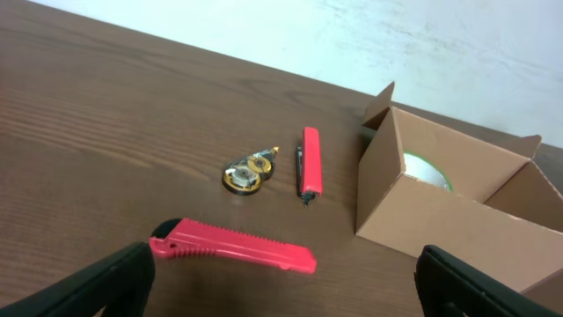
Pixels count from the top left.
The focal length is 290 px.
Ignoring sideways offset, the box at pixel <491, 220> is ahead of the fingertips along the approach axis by 0.13 m.
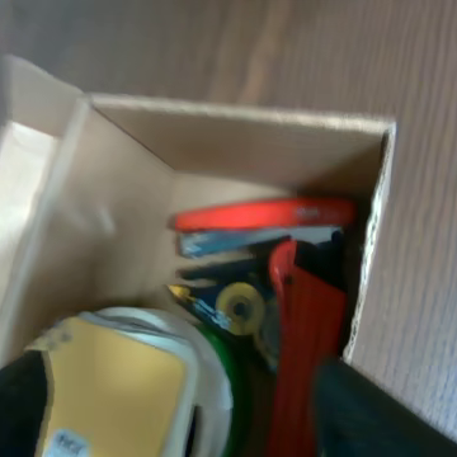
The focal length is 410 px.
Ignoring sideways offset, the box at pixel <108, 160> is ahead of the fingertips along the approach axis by 0.14 m.
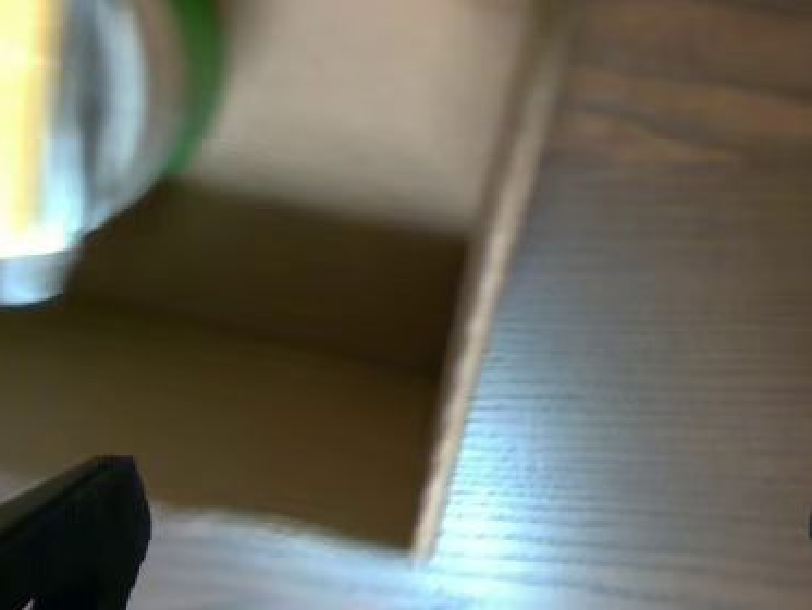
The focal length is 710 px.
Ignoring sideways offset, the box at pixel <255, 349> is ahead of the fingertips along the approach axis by 0.14 m.
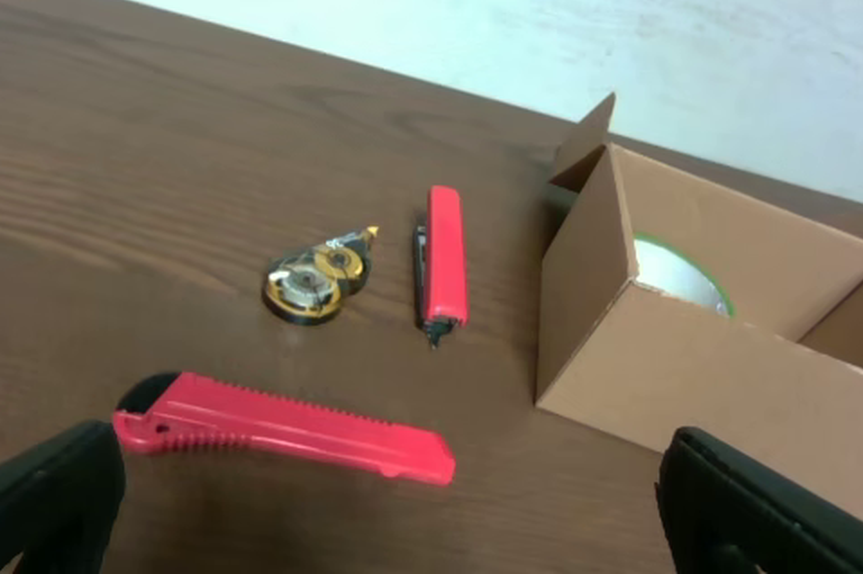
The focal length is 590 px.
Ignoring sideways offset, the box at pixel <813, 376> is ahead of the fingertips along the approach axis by 0.13 m.
